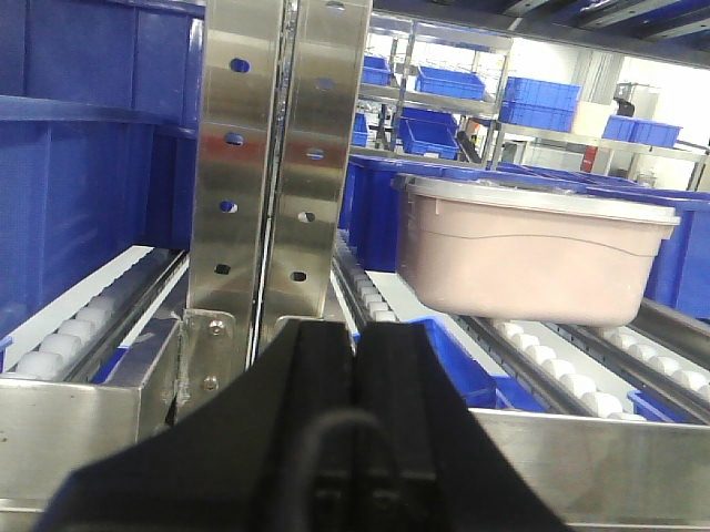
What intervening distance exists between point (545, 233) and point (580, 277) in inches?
2.97

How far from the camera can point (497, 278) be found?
605 mm

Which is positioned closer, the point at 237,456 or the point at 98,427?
the point at 237,456

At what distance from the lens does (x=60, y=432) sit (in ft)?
0.967

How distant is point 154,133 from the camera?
0.716 m

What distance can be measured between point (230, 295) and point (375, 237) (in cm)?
45.7

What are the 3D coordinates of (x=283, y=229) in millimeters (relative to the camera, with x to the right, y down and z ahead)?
(-44, -9, 407)

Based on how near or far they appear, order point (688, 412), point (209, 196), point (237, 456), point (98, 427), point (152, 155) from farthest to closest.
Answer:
1. point (152, 155)
2. point (688, 412)
3. point (209, 196)
4. point (98, 427)
5. point (237, 456)

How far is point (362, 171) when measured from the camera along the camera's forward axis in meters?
0.828

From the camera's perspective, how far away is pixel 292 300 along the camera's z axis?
420 mm

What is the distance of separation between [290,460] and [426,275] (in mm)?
560

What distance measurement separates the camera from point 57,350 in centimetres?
36.9

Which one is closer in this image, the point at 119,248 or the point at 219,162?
the point at 219,162

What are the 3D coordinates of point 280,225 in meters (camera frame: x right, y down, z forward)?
(-0.046, -0.013, 0.406)

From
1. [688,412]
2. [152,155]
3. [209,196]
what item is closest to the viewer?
[209,196]

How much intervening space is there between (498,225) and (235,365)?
1.036 ft

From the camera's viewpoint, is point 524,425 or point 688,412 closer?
point 524,425

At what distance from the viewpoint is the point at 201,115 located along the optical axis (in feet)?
1.201

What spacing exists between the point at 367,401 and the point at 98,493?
0.134ft

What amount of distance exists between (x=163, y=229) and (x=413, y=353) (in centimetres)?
68.4

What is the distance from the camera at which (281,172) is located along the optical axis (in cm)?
39.3

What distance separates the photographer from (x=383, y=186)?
823 millimetres

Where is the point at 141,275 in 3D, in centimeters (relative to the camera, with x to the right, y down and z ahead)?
(-19.9, 3.3, 54.6)
